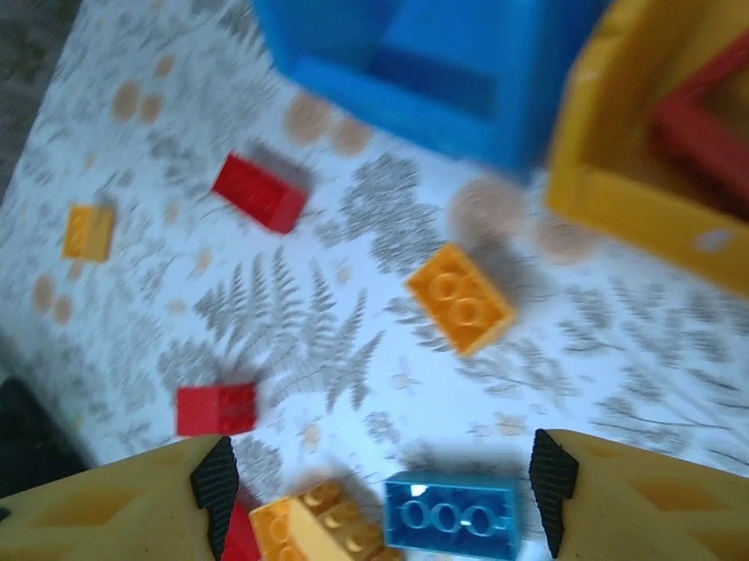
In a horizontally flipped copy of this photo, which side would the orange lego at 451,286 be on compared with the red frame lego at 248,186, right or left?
Left.

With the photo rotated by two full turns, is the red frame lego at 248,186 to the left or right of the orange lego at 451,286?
Left.

